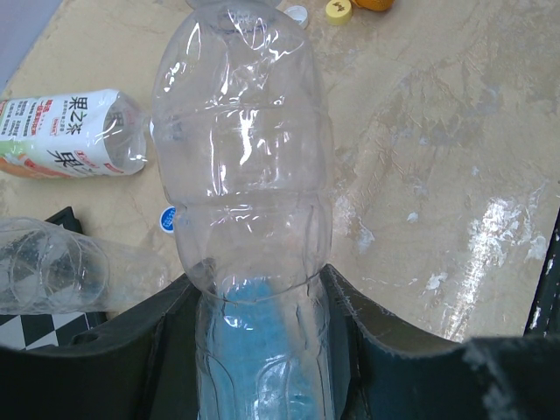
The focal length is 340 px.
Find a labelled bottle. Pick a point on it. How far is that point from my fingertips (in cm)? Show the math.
Where the fingertips would meet: at (266, 269), depth ≈ 14.8 cm
Labelled bottle: at (74, 135), depth ≈ 33.2 cm
Forward = object depth − fingertip depth = 33.2 − 14.8 = 18.4 cm
Right of the fingertips ≈ -19.9 cm
Down from the fingertips ≈ -10.1 cm
Distance = √(forward² + right² + down²) = √(18.4² + (-19.9)² + (-10.1)²) = 28.9 cm
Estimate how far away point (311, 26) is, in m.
0.397
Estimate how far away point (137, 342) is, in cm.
7.0
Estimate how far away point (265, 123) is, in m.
0.088
